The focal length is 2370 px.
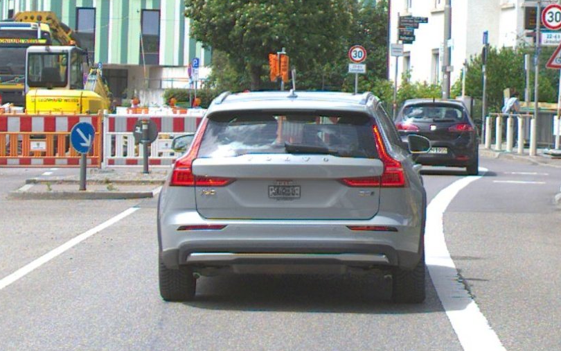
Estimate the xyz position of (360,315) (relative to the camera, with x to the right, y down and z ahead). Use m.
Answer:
(0.53, 0.92, 15.71)

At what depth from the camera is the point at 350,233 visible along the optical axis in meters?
15.3

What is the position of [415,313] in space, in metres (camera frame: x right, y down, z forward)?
(0.91, 0.92, 16.02)

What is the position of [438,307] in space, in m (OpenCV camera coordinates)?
(1.07, 0.89, 16.13)

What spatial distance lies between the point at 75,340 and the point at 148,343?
45 centimetres

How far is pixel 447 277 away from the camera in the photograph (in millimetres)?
18895

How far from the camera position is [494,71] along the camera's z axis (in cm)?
7813

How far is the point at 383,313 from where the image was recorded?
16055 millimetres

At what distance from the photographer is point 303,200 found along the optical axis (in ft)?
50.8

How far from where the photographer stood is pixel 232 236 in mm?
15387

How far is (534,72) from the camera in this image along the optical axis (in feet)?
255

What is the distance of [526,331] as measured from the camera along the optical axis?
14921 millimetres

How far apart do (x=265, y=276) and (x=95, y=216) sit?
1089 centimetres

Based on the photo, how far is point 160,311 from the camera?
1602 cm
